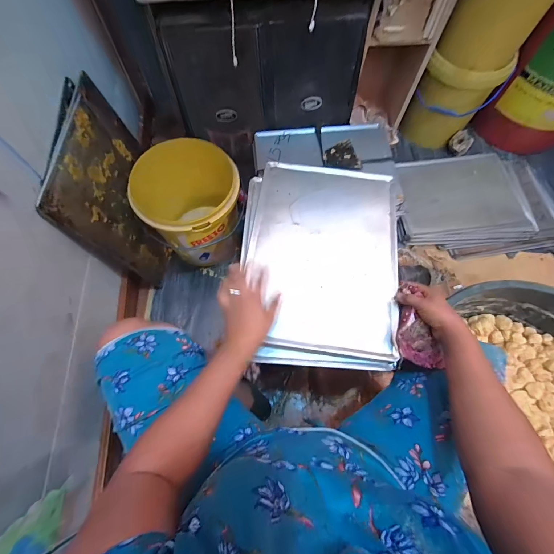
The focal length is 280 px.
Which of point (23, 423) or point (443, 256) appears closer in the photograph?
point (23, 423)

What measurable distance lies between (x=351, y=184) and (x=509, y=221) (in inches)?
30.22

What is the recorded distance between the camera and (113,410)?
1.507 feet

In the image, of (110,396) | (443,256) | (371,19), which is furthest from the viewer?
(443,256)

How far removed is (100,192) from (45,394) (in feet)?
1.506

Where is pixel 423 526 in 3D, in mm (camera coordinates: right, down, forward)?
(129, 220, 244)

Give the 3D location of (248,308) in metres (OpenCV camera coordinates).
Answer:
(-0.047, 0.053, 0.461)

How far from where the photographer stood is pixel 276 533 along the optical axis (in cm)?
20.6

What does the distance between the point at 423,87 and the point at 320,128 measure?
40.4 cm

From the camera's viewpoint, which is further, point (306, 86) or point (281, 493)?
point (306, 86)

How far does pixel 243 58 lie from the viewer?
79.4 cm

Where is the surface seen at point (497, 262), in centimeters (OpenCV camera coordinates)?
(79.0, -5.1, 99.6)

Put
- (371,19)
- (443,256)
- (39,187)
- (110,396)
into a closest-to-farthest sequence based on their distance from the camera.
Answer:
1. (110,396)
2. (39,187)
3. (371,19)
4. (443,256)

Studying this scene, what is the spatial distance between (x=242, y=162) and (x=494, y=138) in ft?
3.395

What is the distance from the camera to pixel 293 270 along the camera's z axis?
2.032 feet

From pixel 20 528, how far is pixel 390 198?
0.894 meters

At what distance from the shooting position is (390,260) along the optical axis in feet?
2.010

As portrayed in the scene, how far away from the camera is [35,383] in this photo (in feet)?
1.688

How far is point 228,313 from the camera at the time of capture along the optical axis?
47.2 cm

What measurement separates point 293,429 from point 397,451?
0.186 m

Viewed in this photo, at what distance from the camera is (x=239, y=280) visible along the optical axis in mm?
487

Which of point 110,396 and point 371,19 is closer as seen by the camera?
point 110,396

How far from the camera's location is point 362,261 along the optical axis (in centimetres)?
61.7
